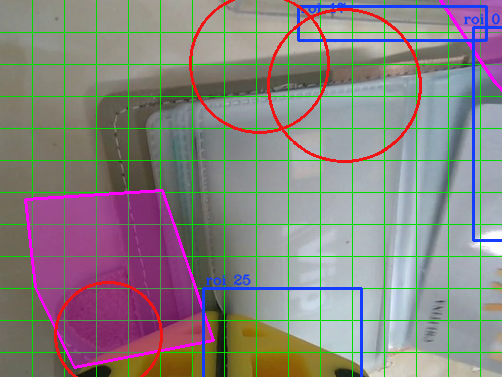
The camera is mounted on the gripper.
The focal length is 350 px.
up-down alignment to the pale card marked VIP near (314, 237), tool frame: up 2.2 cm
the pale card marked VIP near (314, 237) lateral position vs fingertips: right 2.5 cm
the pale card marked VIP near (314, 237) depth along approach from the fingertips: 1.3 cm
